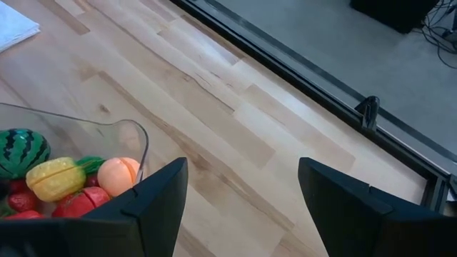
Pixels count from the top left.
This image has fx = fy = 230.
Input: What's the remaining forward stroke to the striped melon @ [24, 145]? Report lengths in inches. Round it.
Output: about 6in
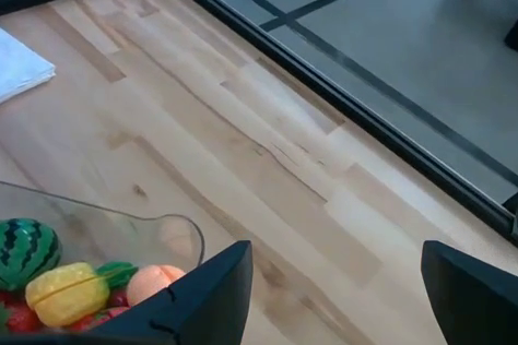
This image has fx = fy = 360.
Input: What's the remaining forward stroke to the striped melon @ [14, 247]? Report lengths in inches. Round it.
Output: about 6in
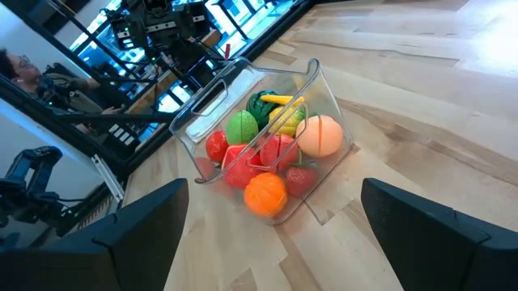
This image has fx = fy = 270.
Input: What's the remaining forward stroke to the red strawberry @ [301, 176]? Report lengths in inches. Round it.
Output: about 6in
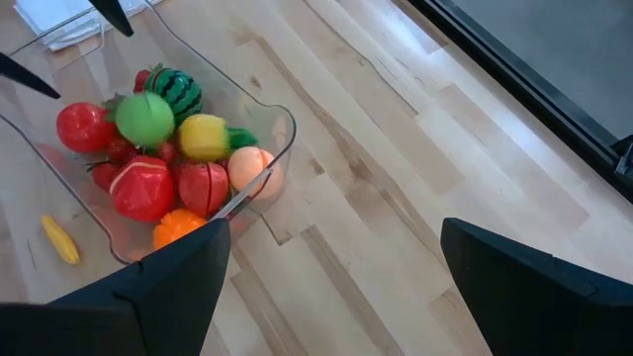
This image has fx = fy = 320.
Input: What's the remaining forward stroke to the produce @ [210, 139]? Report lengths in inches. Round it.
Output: about 9in
